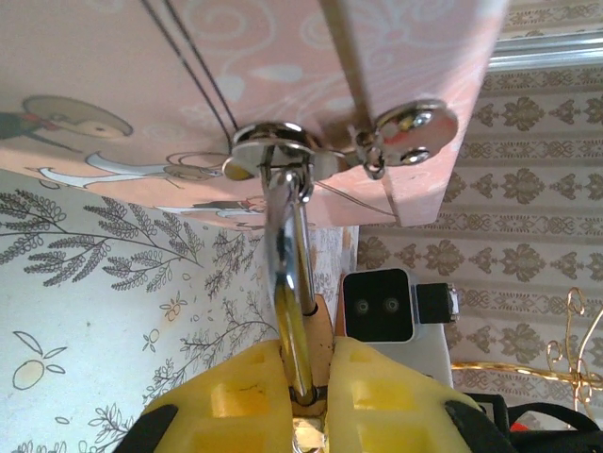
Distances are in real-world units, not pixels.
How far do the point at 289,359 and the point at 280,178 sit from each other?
1.39 inches

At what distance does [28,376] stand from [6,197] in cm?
5.0

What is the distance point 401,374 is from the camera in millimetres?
73

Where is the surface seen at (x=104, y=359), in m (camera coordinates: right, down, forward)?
(-0.070, 0.046, 0.128)

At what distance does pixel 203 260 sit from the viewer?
187 mm

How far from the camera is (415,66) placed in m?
0.049

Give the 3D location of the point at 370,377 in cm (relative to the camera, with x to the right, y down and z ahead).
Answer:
(1.3, 3.0, 7.3)

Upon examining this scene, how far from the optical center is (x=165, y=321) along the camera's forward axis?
159mm

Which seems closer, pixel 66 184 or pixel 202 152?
pixel 202 152

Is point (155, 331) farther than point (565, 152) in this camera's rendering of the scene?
No

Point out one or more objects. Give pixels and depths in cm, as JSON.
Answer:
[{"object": "silvery shackle", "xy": [290, 274], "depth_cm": 6.5}, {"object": "silver hasp", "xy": [275, 146], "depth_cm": 6.6}]

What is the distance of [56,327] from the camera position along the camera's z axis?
110 millimetres

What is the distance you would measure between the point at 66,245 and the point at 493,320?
2.299 feet

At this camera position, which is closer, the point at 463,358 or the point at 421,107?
the point at 421,107

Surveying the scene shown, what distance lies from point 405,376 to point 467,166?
2.349 feet

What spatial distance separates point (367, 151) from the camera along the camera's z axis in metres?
0.069

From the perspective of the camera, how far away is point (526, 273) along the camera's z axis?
2.141 ft

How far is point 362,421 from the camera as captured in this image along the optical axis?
5.9 centimetres
